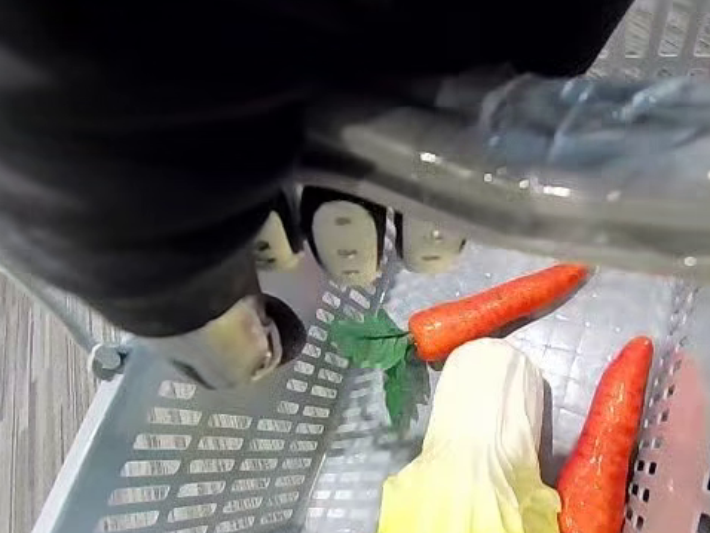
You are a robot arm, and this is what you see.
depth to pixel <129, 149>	54 mm.
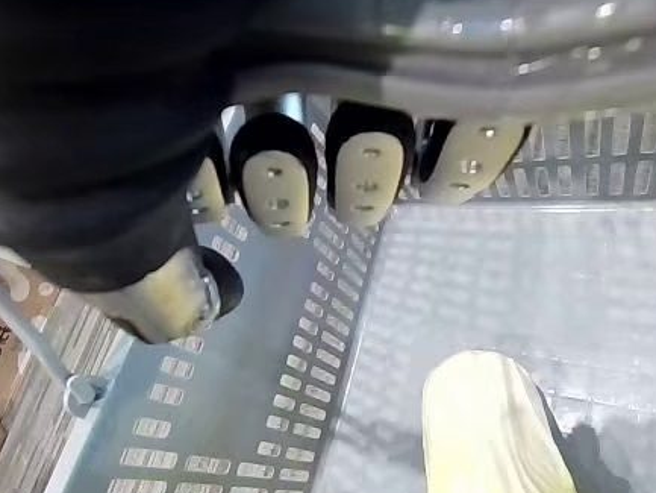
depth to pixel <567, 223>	315 mm.
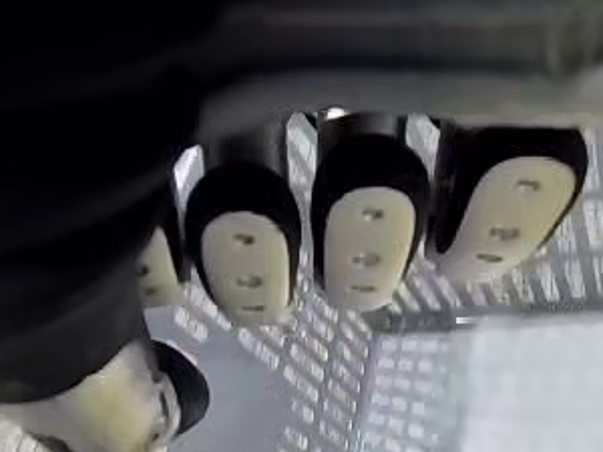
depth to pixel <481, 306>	348 mm.
